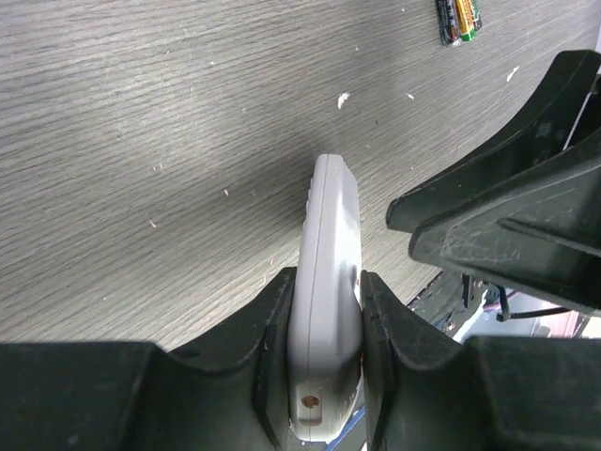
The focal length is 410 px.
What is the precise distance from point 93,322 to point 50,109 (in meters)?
0.079

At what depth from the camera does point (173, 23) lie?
147 millimetres

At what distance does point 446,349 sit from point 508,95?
36.5 centimetres

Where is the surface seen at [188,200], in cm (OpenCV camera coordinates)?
(-4.6, -1.0, 17.2)

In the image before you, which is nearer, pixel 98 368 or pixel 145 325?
pixel 98 368

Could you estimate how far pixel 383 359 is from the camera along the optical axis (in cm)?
7.1

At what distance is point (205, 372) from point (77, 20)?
0.127 meters

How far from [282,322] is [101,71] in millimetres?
102

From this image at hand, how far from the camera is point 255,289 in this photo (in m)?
0.215

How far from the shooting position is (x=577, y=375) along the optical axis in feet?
0.101

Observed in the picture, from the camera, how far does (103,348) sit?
3.6 cm

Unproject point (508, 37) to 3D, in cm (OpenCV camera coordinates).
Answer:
(17.7, -16.0, 33.0)

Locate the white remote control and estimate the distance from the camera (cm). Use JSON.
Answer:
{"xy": [331, 234], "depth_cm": 14.2}

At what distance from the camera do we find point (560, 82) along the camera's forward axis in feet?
0.577

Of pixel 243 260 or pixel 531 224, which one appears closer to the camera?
pixel 531 224

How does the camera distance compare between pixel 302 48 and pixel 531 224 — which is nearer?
pixel 531 224

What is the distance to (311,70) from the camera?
0.643ft

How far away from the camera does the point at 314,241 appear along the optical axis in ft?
0.461
